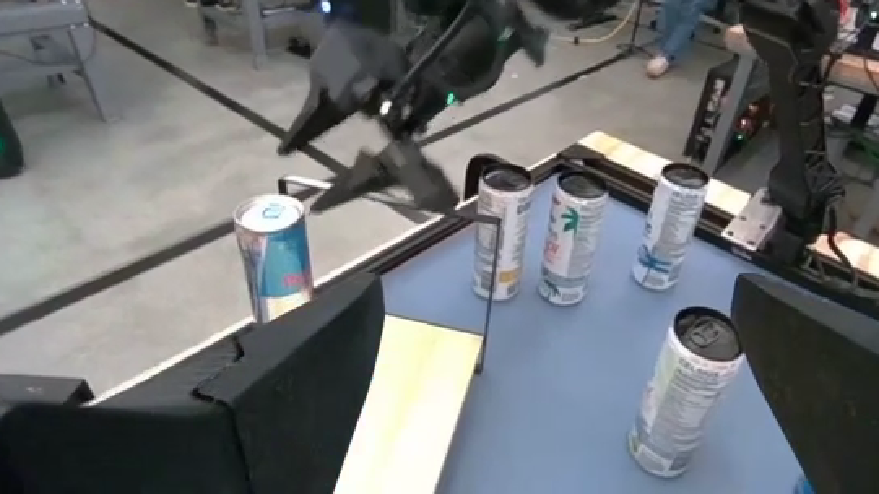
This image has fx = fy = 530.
### what's the forward distance to the neighbour can at (507, 184) from the fingertips along the approach axis
(A) 80.7 centimeters
(B) 42.5 centimeters
(B) 42.5 centimeters

### Please report the distance between the lens and the white can at (579, 199).
(A) 53.5 centimeters
(B) 144.8 centimeters
(C) 88.0 centimeters
(D) 32.5 centimeters
(A) 53.5 centimeters

### Say the depth of the canned beverage at (702, 353).
(A) 26.8 centimeters
(B) 37.8 centimeters
(B) 37.8 centimeters

### lateral/vertical alignment correction for the canned beverage at (702, 353)
(A) 12.7 centimeters to the left, 17.2 centimeters up
(B) 12.7 centimeters to the left, 17.2 centimeters down
(C) 12.7 centimeters to the right, 17.2 centimeters up
(D) 12.7 centimeters to the right, 17.2 centimeters down
(D) 12.7 centimeters to the right, 17.2 centimeters down

